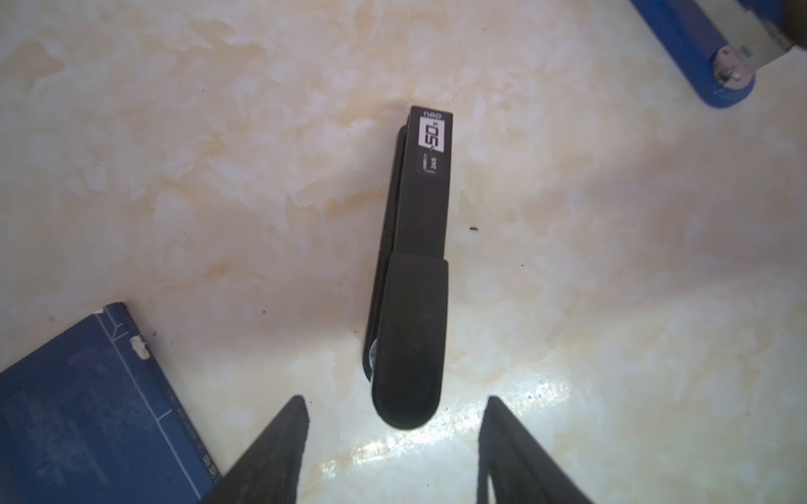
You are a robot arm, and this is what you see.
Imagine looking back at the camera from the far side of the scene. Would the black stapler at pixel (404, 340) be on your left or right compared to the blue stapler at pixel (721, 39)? right
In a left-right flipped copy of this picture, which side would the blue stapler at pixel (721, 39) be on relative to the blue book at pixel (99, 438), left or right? left
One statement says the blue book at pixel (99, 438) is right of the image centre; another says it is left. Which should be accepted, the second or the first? the second
